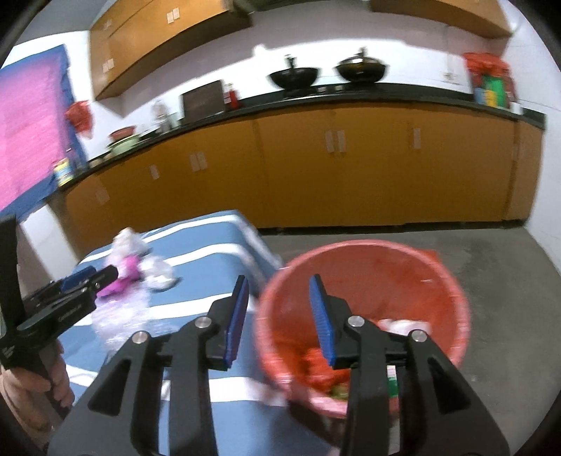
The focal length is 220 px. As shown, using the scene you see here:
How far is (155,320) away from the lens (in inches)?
10.44

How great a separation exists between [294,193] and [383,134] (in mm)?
552

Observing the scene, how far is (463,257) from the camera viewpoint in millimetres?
812

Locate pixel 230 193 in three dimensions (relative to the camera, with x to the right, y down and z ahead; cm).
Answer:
(-28.3, -20.5, 122.6)

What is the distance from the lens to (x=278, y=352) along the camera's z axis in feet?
0.708

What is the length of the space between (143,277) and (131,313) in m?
0.078

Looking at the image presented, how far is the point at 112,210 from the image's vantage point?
1239mm

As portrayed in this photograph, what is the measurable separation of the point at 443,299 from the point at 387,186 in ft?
2.901

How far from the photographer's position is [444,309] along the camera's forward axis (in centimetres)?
21.6

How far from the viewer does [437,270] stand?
0.253 m

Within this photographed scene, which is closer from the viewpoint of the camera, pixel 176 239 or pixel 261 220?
pixel 176 239

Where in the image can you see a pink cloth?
(25, 123)

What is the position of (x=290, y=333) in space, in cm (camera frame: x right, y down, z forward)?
(1.8, 15.9, 30.3)

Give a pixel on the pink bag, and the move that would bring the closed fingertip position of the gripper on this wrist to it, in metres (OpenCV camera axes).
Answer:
(121,281), offset (-0.296, 0.061, 0.186)

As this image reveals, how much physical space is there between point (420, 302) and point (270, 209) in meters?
1.016

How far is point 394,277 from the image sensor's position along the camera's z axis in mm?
328

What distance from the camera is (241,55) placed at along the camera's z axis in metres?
1.220

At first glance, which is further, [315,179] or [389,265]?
[315,179]
